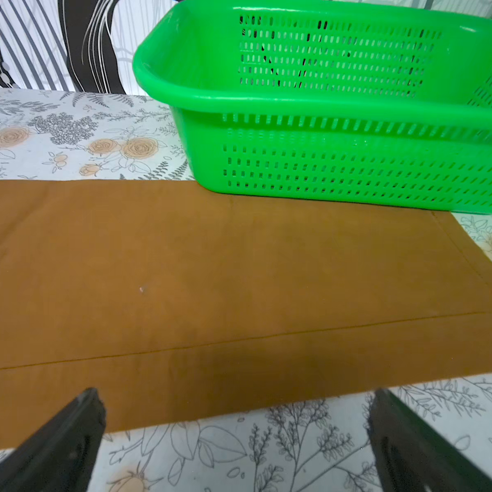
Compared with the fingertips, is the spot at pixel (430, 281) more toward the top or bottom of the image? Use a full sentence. The spot at pixel (430, 281) is nearer the top of the image than the fingertips.
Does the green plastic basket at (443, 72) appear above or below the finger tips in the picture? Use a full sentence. The green plastic basket at (443, 72) appears above the finger tips in the picture.
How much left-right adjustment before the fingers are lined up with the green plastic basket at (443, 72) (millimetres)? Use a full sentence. Measured sideways from the fingers, the position of the green plastic basket at (443, 72) is 256 millimetres right.
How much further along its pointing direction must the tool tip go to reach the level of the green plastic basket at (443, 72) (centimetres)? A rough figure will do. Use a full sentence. The gripper's remaining advance to be level with the green plastic basket at (443, 72) is 34 centimetres.
